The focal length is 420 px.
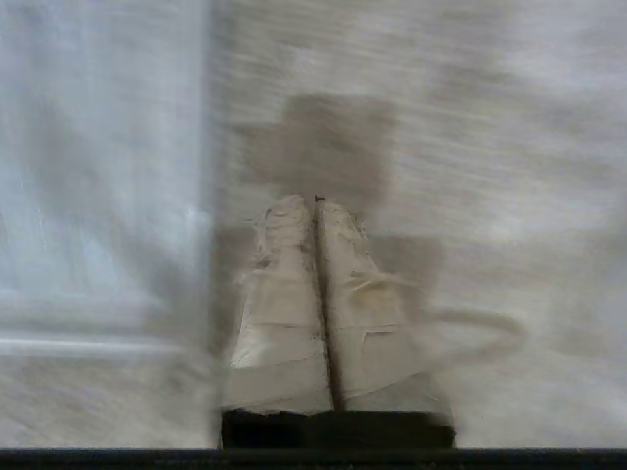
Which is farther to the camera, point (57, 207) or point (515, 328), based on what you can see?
point (515, 328)

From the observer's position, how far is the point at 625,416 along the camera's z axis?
0.985ft

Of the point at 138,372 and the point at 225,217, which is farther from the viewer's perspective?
the point at 138,372

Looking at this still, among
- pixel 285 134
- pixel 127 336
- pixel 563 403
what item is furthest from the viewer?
pixel 563 403

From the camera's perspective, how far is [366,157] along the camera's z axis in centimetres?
18.1

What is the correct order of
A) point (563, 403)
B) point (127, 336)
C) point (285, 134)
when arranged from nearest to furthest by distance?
1. point (285, 134)
2. point (127, 336)
3. point (563, 403)

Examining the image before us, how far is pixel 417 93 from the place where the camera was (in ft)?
0.558

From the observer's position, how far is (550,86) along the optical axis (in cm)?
17.6

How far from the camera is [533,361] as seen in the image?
26.2cm

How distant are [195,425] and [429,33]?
0.248m

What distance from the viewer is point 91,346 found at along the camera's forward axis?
21.5cm

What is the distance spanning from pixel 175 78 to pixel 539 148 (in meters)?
0.155

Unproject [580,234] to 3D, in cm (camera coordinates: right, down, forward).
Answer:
(13.0, 0.0, 21.6)

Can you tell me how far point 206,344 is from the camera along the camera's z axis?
224 mm

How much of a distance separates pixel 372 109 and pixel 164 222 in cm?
10.2

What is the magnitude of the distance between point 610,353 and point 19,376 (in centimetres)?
34.6

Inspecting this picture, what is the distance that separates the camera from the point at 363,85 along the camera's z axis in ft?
0.543

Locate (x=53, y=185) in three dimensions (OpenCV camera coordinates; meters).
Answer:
(-0.111, -0.021, 0.169)

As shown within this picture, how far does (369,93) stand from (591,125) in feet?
0.320

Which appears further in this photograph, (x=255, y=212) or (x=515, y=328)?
(x=515, y=328)

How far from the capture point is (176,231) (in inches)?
7.36

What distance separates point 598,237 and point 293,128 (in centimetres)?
16.2

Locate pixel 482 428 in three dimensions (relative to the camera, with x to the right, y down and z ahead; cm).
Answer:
(11.3, 13.1, 29.1)
